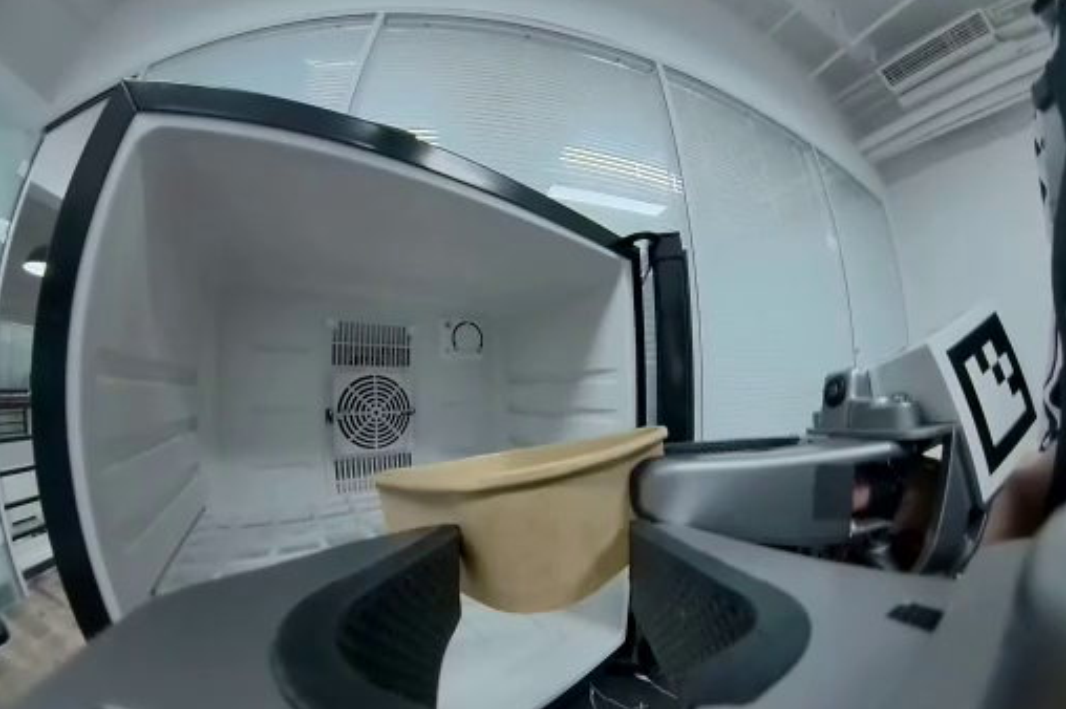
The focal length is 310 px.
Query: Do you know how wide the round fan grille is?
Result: 80 millimetres
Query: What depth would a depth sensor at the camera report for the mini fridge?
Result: 271 millimetres
